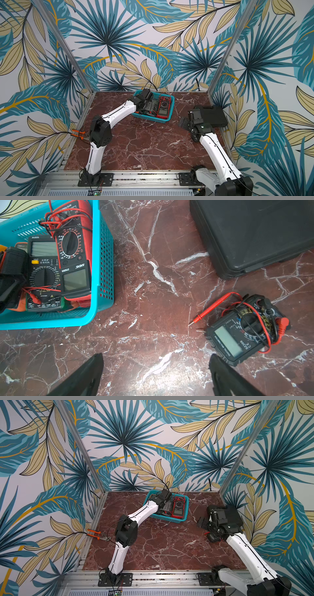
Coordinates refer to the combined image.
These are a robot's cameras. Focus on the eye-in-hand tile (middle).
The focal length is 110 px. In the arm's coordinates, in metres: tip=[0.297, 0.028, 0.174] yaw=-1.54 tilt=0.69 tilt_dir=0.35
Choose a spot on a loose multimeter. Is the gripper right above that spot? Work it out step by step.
Loose multimeter: at (245, 331)
Spot straight below the gripper: (173, 334)
Offset right in the picture ≈ 0.122 m
Offset up in the picture ≈ 0.014 m
Picture right, in the arm's axes = (cos(yaw), sin(yaw)) = (cos(-1.54), sin(-1.54)) = (0.031, -1.000)
Picture up, in the arm's axes = (-sin(yaw), cos(yaw)) = (1.000, 0.031)
Move = offset right × picture right + offset up × picture up = 0.122 × (0.031, -1.000) + 0.014 × (1.000, 0.031) = (0.018, -0.122) m
Target = tip + move = (0.297, 0.028) + (0.018, -0.122) = (0.315, -0.094) m
Length of the move = √(0.018² + (-0.122)²) = 0.123 m
Lined up (within 0.02 m)? 0.123 ≥ 0.02, so no
